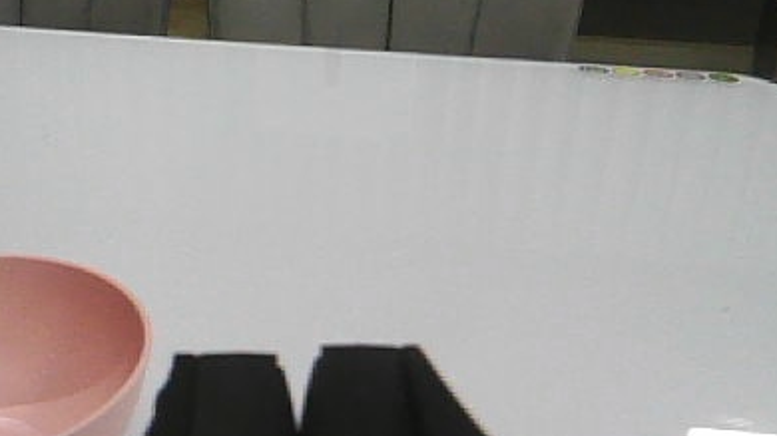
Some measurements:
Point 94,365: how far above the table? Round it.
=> approx. 0.02 metres
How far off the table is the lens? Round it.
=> approx. 0.26 metres
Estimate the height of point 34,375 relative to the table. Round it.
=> approx. 0.02 metres
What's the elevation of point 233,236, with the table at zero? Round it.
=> approx. 0.00 metres
